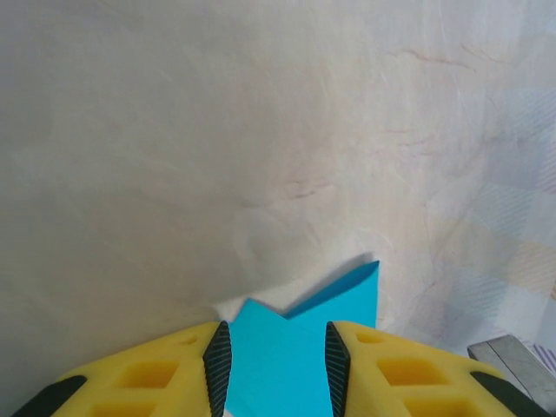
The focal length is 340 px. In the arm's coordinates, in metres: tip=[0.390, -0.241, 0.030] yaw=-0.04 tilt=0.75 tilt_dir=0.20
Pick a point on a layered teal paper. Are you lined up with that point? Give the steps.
Layered teal paper: pixel (279, 371)
Going straight down, the gripper lands at: (254, 323)
Offset right in the image ≈ 0.010 m
Offset up in the image ≈ -0.024 m
Image right, in the arm's axes = (cos(yaw), sin(yaw)) = (cos(-0.04), sin(-0.04)) = (0.999, -0.040)
Image up, in the arm's axes = (-sin(yaw), cos(yaw)) = (0.040, 0.999)
Move = offset right · image right + offset up · image up = 0.010 · (0.999, -0.040) + (-0.024) · (0.040, 0.999) = (0.009, -0.024) m
Target = tip + move = (0.390, -0.241) + (0.009, -0.024) = (0.399, -0.265) m
Distance to move = √(0.009² + (-0.024)²) = 0.026 m
Lined up (within 0.02 m)? 0.026 ≥ 0.02, so no
